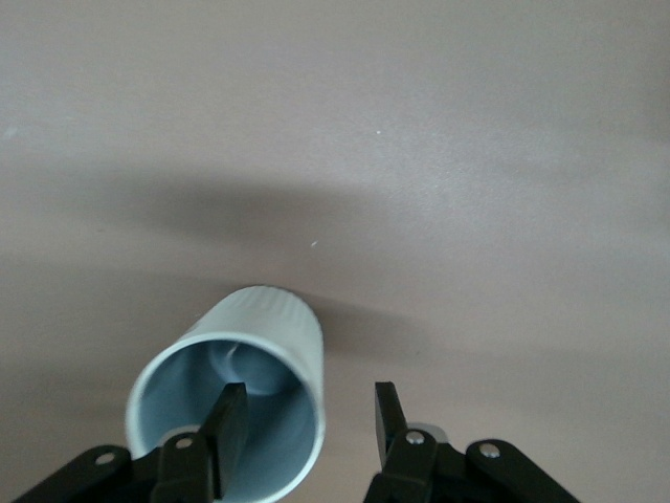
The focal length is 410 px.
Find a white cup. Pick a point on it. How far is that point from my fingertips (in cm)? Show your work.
Where the fingertips would meet: at (310, 400), depth ≈ 16.4 cm
White cup: at (259, 340), depth ≈ 17.0 cm
Ahead = object depth − fingertip depth = 17.0 − 16.4 = 0.6 cm
Right of the fingertips ≈ -2.2 cm
Down from the fingertips ≈ -2.3 cm
Straight-line distance = √(ahead² + right² + down²) = √(0.6² + (-2.2)² + (-2.3)²) = 3.2 cm
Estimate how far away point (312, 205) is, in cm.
24.4
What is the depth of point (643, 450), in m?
0.269
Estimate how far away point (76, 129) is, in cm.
23.7
